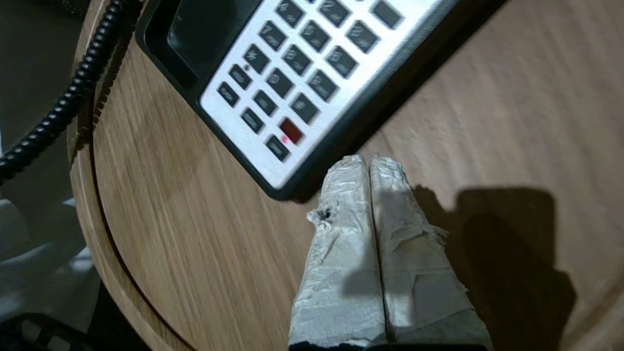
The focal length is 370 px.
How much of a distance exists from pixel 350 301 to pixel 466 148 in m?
0.153

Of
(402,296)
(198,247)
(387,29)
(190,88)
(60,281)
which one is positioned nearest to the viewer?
(402,296)

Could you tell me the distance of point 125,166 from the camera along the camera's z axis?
0.289m

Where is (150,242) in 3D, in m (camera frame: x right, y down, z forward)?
(-0.119, 0.050, 0.280)

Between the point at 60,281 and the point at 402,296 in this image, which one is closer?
the point at 402,296

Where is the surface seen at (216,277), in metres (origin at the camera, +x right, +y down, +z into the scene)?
(-0.066, 0.071, 0.259)

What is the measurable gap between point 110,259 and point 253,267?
0.123m

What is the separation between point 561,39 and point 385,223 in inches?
6.51

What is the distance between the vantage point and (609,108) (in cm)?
17.3

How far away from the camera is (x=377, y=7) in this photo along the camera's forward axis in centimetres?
17.4

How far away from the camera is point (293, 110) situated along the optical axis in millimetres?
199

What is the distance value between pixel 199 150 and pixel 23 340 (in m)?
0.403

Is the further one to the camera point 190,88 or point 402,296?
point 190,88

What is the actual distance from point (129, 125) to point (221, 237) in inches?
4.47

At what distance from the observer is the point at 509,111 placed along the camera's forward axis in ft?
0.627

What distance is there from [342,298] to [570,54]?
186 millimetres

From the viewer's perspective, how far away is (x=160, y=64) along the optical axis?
0.785 feet

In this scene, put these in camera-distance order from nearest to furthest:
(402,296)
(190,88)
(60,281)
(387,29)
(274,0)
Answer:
1. (402,296)
2. (387,29)
3. (274,0)
4. (190,88)
5. (60,281)

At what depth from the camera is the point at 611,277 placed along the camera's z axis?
169 mm

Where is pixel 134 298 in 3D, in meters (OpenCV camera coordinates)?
(-0.132, 0.092, 0.278)

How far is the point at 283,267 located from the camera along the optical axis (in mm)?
239

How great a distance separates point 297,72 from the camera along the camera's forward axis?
195 mm
